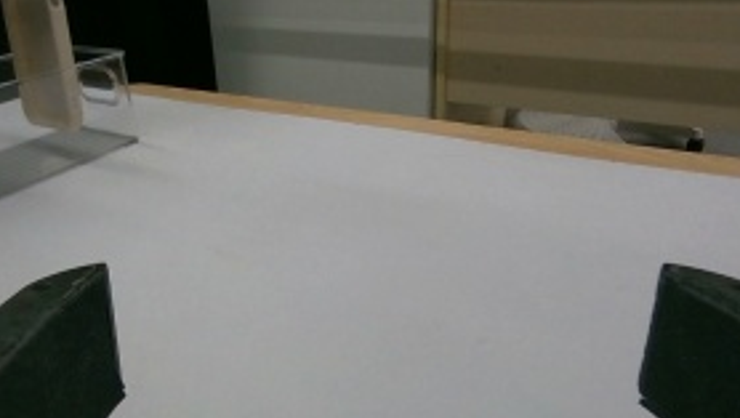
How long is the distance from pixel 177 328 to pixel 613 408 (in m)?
0.181

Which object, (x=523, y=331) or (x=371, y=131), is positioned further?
(x=371, y=131)

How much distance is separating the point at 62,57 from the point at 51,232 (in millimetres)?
147

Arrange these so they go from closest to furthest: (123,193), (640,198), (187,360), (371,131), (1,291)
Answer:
(187,360) < (1,291) < (640,198) < (123,193) < (371,131)

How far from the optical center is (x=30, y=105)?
40.6cm

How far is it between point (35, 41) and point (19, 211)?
13.3 cm

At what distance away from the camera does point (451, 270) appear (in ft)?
0.962

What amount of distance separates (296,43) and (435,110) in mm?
462

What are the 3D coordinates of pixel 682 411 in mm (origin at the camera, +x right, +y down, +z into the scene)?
(50, 33, 95)

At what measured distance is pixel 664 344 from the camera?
9.8 cm

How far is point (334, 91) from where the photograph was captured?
173.4 centimetres

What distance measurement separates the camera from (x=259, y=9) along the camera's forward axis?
1.750 metres

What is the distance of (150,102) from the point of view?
23.55 inches

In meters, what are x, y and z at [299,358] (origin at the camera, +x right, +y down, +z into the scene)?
(-0.029, 0.062, 0.234)

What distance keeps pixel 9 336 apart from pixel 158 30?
1564 mm

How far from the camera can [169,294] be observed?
27.8 centimetres

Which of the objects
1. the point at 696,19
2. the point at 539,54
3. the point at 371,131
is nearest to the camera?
the point at 371,131

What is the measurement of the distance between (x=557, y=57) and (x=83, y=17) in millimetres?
1100

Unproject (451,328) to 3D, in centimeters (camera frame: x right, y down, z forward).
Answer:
(3.5, 5.2, 25.1)

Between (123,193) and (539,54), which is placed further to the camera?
(539,54)

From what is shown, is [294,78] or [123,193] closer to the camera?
[123,193]

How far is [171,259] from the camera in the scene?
0.308 metres

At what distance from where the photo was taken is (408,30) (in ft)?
5.087
